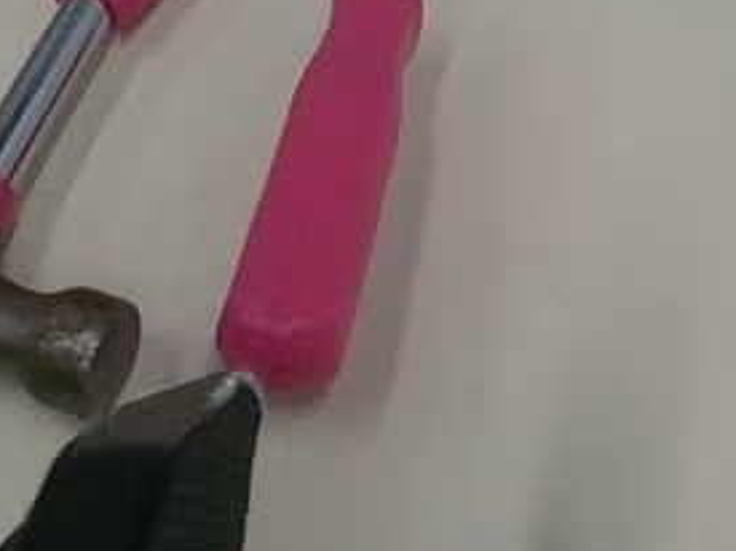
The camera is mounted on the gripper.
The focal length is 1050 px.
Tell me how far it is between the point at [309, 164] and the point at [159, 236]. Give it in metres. Approx. 0.029 metres
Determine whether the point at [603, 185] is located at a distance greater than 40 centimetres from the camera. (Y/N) N
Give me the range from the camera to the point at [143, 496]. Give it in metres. Approx. 0.071 metres
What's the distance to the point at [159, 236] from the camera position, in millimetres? Approx. 178 millimetres
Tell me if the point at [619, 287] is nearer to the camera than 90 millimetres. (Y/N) N
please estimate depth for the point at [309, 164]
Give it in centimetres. Approx. 16.9 centimetres
